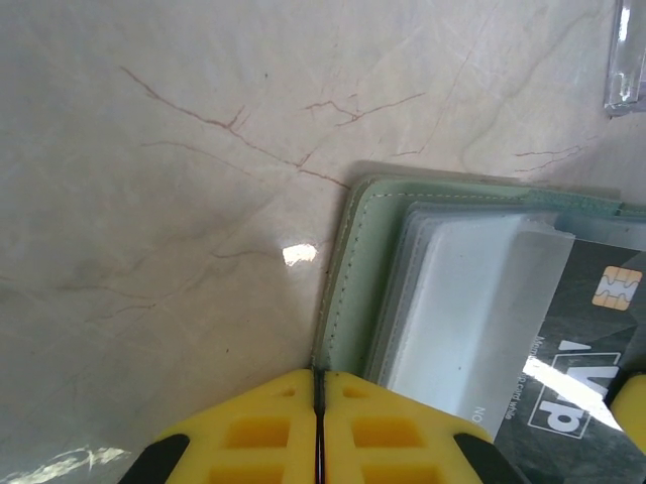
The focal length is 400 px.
Which edge of the dark grey credit card at (596, 334), right or left as the camera sees it, should a person grab to hold it at the end nearest the gripper? Answer: left
To slide the dark grey credit card at (596, 334) to the horizontal centre of the photo, which way should it move, left or right? Answer: left
